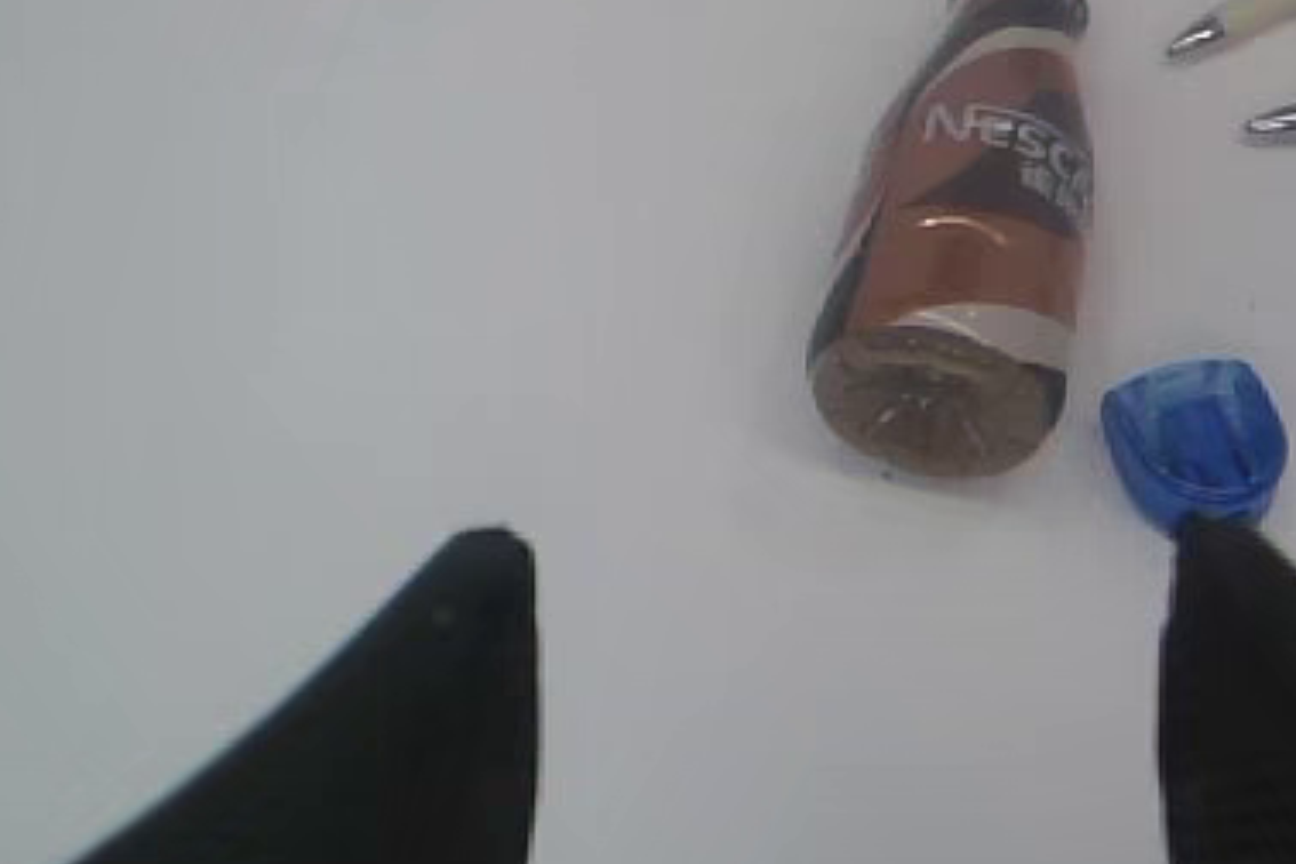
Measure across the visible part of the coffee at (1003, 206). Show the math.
Actual size ~ 5.4 cm
Endpoints: (858, 186), (1088, 219)
Apparent size = sqrt((1088 - 858)**2 + (219 - 186)**2) = 232 px
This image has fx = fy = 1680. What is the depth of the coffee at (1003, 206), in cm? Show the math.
Depth = focal length * actual size / apparent size = 1680 * 5.4 / 232 = 39.1 cm
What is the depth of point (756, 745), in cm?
35.8
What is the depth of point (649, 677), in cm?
36.8
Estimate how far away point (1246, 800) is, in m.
0.099
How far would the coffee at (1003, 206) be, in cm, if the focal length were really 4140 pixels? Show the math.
Depth = focal length * actual size / apparent size = 4140 * 5.4 / 232 = 96.4 cm
